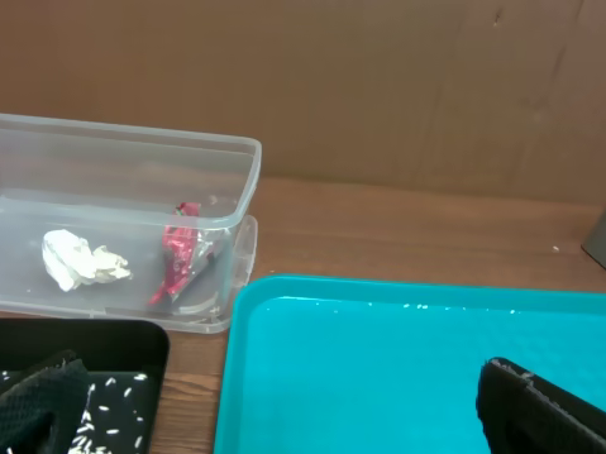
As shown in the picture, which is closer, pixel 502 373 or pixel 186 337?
pixel 502 373

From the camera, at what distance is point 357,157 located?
2.028 ft

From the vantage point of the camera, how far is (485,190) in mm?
648

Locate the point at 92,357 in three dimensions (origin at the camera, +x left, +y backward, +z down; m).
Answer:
(0.147, -0.279, 0.091)

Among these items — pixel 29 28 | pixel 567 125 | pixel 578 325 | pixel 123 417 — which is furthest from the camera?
pixel 567 125

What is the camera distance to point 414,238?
1.663ft

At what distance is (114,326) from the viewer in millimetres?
272

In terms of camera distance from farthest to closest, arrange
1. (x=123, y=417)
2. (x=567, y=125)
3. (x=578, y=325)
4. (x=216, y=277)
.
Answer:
(x=567, y=125)
(x=578, y=325)
(x=216, y=277)
(x=123, y=417)

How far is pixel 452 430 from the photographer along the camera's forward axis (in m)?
0.279

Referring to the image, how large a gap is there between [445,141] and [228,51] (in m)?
0.332

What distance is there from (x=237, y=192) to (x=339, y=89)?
0.744 ft

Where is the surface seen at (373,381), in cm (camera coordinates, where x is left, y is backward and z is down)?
(-5.2, -30.6, 11.5)

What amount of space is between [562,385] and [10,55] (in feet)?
2.387

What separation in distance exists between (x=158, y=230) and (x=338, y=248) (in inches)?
9.27

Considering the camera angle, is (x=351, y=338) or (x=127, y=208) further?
(x=127, y=208)

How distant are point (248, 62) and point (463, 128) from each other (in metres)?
0.317

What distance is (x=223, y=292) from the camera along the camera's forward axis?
33.1 cm

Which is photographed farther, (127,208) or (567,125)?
(567,125)

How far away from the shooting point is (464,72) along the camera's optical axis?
559 mm

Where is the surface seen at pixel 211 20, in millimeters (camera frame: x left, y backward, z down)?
(117, -521, -264)

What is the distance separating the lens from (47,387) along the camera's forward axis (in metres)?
0.077

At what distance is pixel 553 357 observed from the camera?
1.150 feet

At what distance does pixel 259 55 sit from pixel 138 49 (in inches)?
6.38
